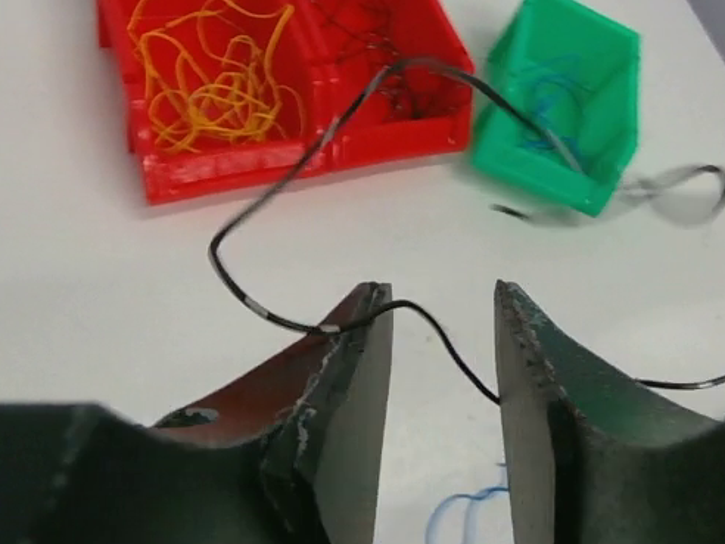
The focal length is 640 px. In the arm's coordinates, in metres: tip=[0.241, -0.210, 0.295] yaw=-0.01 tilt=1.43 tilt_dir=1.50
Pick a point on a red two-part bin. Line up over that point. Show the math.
Red two-part bin: at (369, 19)
Where the gripper would land: (260, 478)
Gap right in the picture ≈ 0.035 m
Gap up in the picture ≈ 0.369 m
Picture right, in the arm's axes = (cos(yaw), sin(yaw)) = (cos(-0.01), sin(-0.01)) = (1.000, -0.010)
Picture up, in the arm's axes = (-sin(yaw), cos(yaw)) = (0.010, 1.000)
Move = gap right × picture right + gap up × picture up = 0.035 × (1.000, -0.010) + 0.369 × (0.010, 1.000) = (0.039, 0.369) m
Target = tip + move = (0.241, -0.210) + (0.039, 0.369) = (0.280, 0.159) m
Distance to move = √(0.039² + 0.369²) = 0.371 m
Lined up before the move (within 0.02 m)? 0.371 ≥ 0.02, so no
